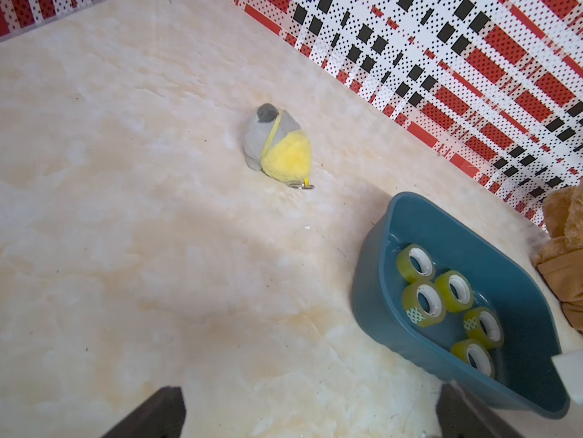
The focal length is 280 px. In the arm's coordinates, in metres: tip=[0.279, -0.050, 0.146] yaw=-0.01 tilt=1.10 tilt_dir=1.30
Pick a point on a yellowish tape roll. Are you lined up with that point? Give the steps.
Yellowish tape roll: at (482, 322)
Where the gripper would land if lowered straight down: (225, 417)
Error right in the picture ≈ 0.317 m
Error up in the picture ≈ 0.105 m
Picture right, in the arm's axes = (cos(yaw), sin(yaw)) = (cos(-0.01), sin(-0.01)) = (1.000, -0.010)
Picture up, in the arm's axes = (-sin(yaw), cos(yaw)) = (0.010, 1.000)
Move = error right * picture right + error up * picture up = 0.317 * (1.000, -0.010) + 0.105 * (0.010, 1.000) = (0.318, 0.102) m
Goal = tip + move = (0.279, -0.050) + (0.318, 0.102) = (0.597, 0.052) m
Length of the move = sqrt(0.318^2 + 0.102^2) = 0.334 m
Lined up (within 0.02 m)? 0.334 >= 0.02, so no
